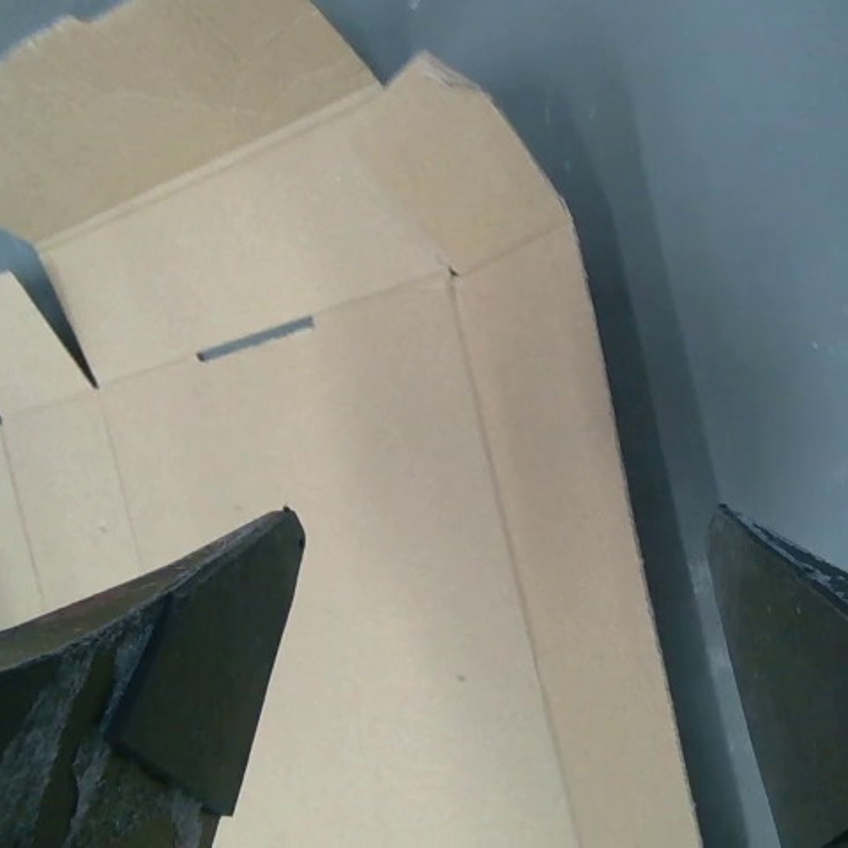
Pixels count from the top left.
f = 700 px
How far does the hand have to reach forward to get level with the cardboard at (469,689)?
About 0.010 meters
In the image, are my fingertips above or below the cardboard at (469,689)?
Above
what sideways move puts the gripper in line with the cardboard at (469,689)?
Left by 0.015 meters
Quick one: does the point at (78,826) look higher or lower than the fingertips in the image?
Lower
